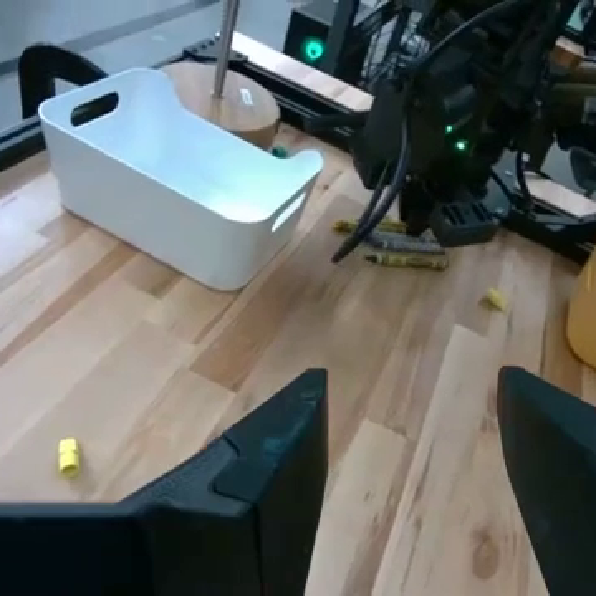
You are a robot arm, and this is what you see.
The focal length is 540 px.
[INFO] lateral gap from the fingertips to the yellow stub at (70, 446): Left: 184 millimeters
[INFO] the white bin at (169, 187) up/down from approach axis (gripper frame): Up: 2 millimeters
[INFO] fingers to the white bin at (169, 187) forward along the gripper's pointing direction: 287 millimeters
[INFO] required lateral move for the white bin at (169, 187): Left
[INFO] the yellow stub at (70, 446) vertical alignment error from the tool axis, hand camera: Down: 128 millimeters
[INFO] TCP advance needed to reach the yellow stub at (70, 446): 164 millimeters
